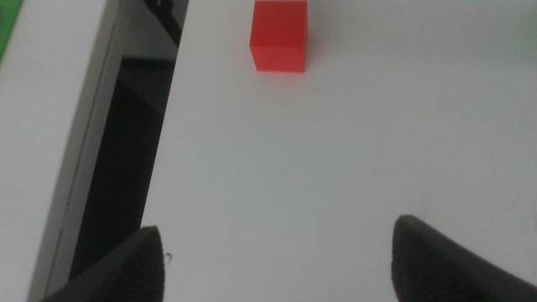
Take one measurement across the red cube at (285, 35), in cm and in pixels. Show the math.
Actual size: about 5.0 cm
Edge pixels: (251, 34), (306, 36)
Size in the image = sqrt((306 - 251)^2 + (36 - 34)^2) = 55 px
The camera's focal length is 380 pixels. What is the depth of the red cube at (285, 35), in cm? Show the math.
Depth = focal length * actual size / size in the image = 380 * 5.0 / 55 = 34.5 cm
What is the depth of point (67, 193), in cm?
39.4
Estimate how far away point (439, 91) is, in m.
0.358
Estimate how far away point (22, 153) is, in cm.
39.6
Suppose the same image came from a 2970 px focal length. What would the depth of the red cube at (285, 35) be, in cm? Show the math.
Depth = focal length * actual size / size in the image = 2970 * 5.0 / 55 = 270.0 cm
